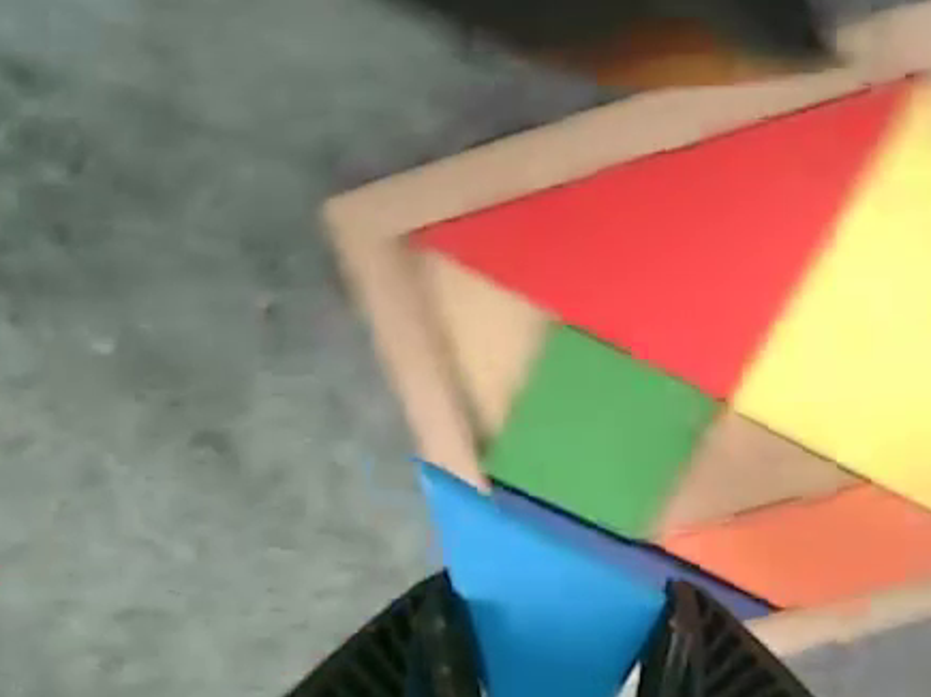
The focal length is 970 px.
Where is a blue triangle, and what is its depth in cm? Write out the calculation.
Position in the image: (544, 657)
Edge pixels: (477, 648), (664, 593)
Apparent size = √((664 - 477)² + (648 - 593)²) = 195 px
Actual size ≈ 2.4 cm
Depth = focal length · actual size / apparent size = 970 · 2.4 / 195 = 11.9 cm
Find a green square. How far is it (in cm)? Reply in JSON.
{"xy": [598, 430], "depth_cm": 20.4}
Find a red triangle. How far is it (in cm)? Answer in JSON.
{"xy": [683, 249], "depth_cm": 19.2}
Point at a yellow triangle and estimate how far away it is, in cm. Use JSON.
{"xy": [887, 358], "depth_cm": 20.2}
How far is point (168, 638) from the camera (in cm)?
22.3
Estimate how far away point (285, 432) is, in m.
0.206
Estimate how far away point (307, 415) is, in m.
0.205
